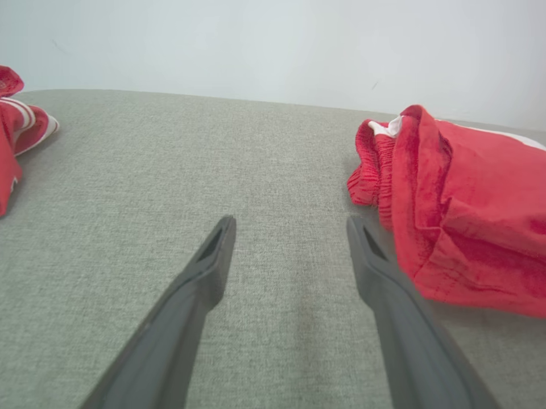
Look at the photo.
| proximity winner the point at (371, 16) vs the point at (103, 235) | point at (103, 235) |
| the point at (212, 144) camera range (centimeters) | 27 |
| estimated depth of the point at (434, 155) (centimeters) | 17 |
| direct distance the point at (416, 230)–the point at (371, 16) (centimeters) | 49 |
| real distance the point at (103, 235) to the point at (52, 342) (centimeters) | 7 |
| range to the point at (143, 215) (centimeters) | 19 |
